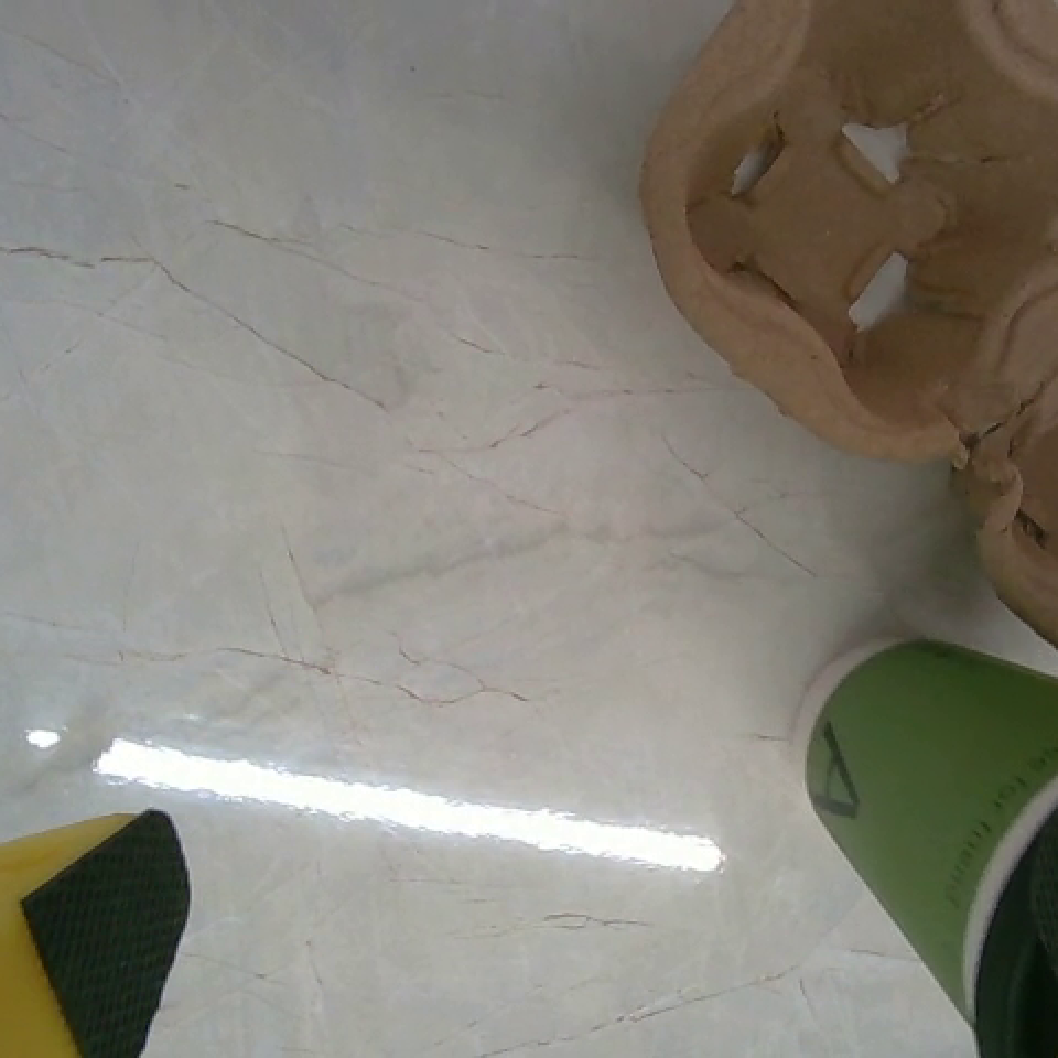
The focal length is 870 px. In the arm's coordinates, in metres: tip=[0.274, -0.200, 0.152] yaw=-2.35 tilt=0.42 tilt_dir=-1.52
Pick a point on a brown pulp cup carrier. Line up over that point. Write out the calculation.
Brown pulp cup carrier: pixel (1006, 199)
Spot straight below the gripper: (452, 595)
Offset right in the picture ~ 0.138 m
Offset up in the picture ~ 0.098 m
Picture right, in the arm's axes = (cos(yaw), sin(yaw)) = (cos(-2.35), sin(-2.35)) = (-0.703, -0.711)
Picture up, in the arm's axes = (-sin(yaw), cos(yaw)) = (0.711, -0.703)
Move = offset right * picture right + offset up * picture up = 0.138 * (-0.703, -0.711) + 0.098 * (0.711, -0.703) = (-0.027, -0.167) m
New position = tip + move = (0.274, -0.200) + (-0.027, -0.167) = (0.247, -0.367) m
Length of the move = sqrt((-0.027)**2 + (-0.167)**2) = 0.169 m
Lined up before the move (within 0.02 m)? 0.169 >= 0.02, so no
